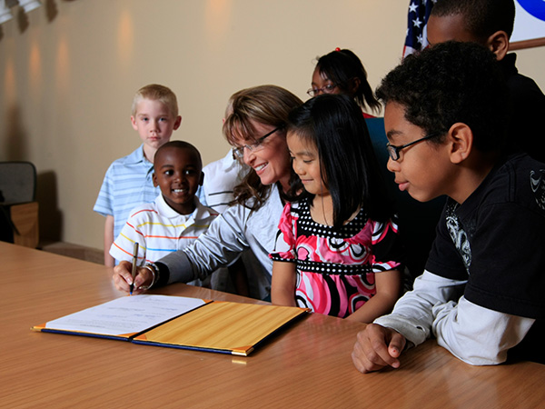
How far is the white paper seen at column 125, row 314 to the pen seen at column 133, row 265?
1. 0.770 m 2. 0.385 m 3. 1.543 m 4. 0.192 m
4
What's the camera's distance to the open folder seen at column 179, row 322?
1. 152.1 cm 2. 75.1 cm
1
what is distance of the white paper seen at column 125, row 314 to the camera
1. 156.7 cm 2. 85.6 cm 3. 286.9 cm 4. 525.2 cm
1
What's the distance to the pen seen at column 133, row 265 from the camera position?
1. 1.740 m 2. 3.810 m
1
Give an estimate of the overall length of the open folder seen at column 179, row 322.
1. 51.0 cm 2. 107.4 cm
1
